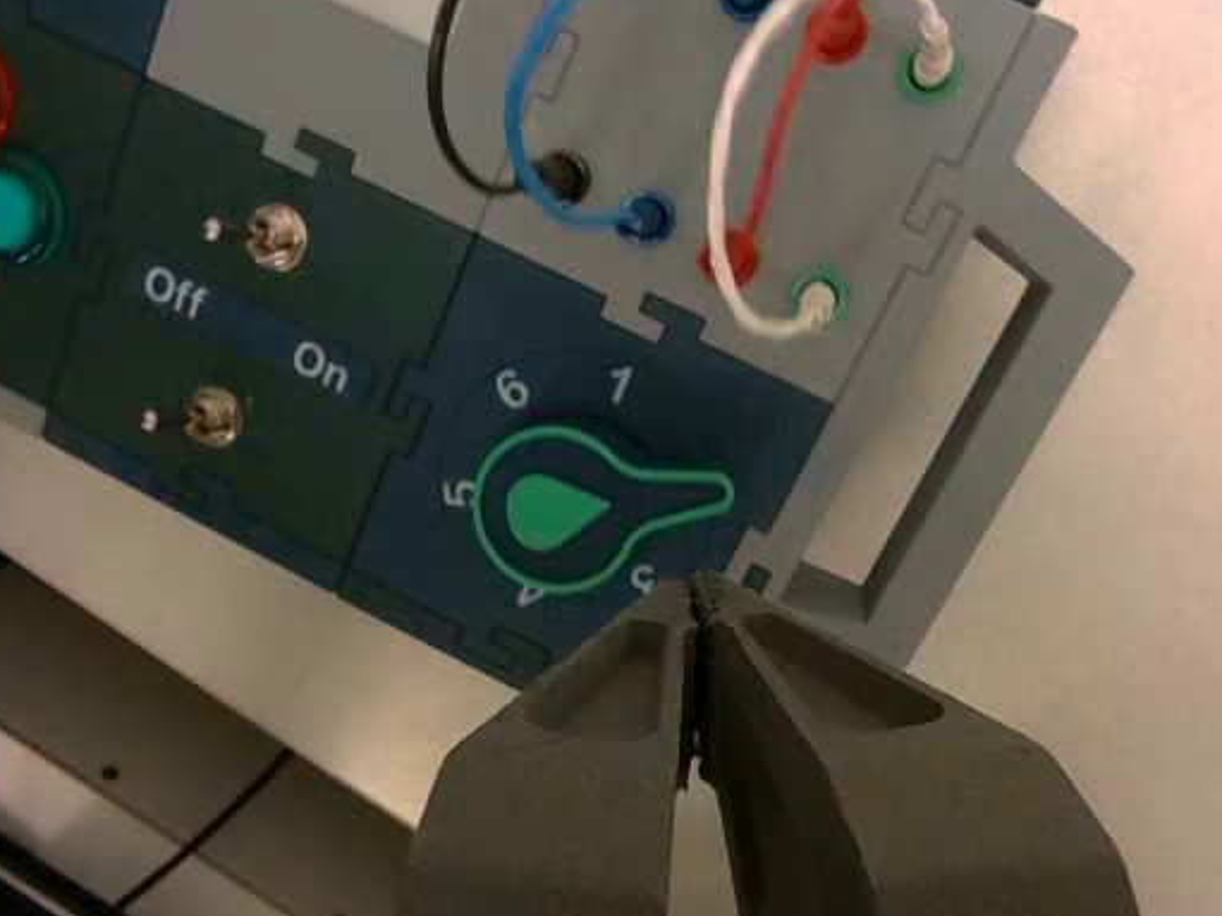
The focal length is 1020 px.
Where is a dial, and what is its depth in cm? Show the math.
Position in the image: (582, 508)
Edges: (570, 593), (616, 452)
Apparent size = sqrt((616 - 570)^2 + (593 - 452)^2) = 148 px
Physical size ≈ 3.9 cm
Depth = focal length * physical size / apparent size = 1020 * 3.9 / 148 = 26.9 cm
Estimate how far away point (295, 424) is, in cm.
27.9
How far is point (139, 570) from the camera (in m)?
0.390
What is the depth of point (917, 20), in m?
0.232
